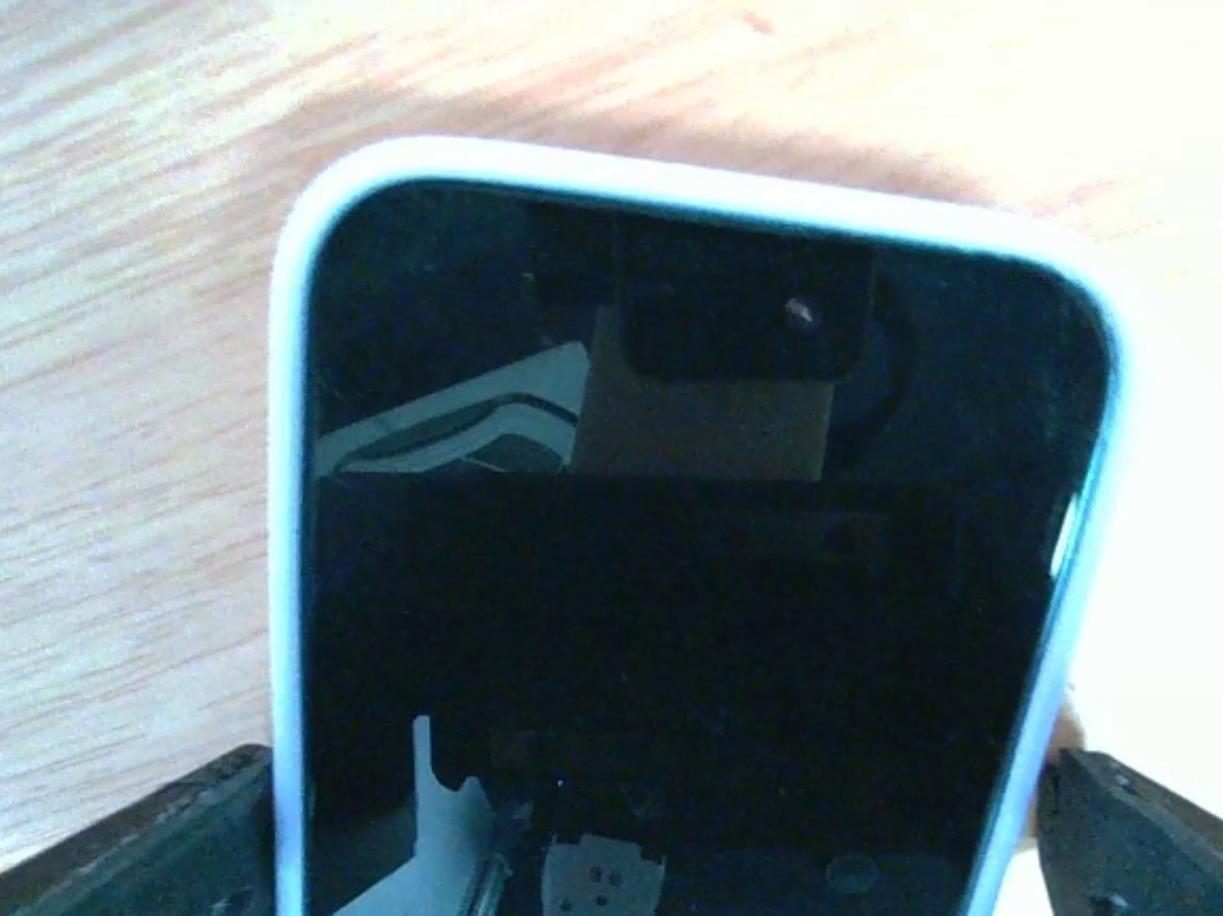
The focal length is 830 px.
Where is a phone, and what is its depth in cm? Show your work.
Location: (688, 481)
Edges: (271, 576), (1088, 576)
Size in the image = 1088 - 271 = 817 px
True size ≈ 8.1 cm
Distance from the camera = focal length * true size / size in the image = 830 * 8.1 / 817 = 8.2 cm
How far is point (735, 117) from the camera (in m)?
0.076
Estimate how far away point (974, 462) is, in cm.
7.9
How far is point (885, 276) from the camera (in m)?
0.074
